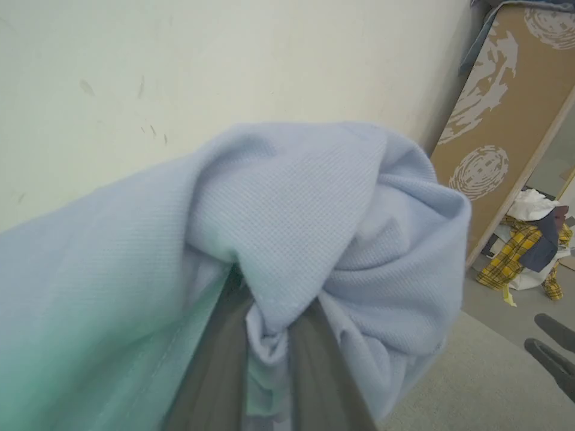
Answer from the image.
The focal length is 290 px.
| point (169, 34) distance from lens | 0.36 m |
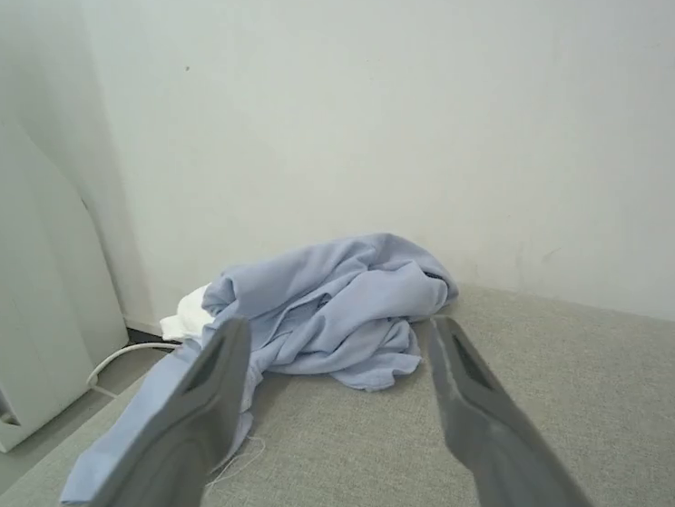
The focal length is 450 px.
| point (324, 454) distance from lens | 0.28 m |
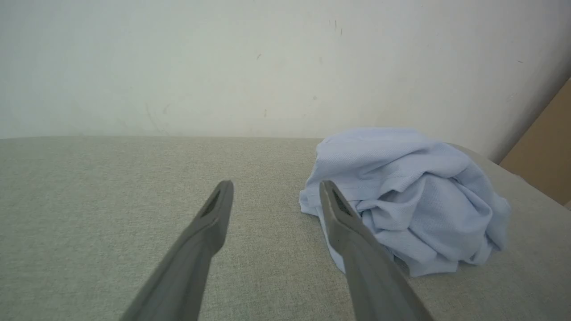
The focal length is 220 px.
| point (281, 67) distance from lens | 0.51 m |
